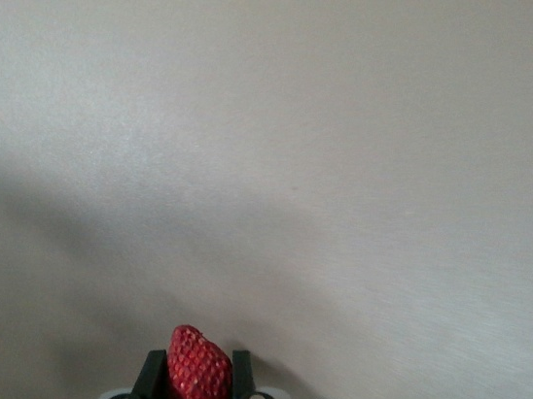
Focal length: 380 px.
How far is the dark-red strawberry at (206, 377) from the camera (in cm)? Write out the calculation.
True span ≈ 2.4 cm
Edge pixels: (167, 377), (231, 377)
Span in the image = 231 − 167 = 64 px
Distance from the camera = focal length × true span / span in the image = 380 × 2.4 / 64 = 14.2 cm
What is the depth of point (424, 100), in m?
0.170
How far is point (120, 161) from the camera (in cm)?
20.1
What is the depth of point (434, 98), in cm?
17.0
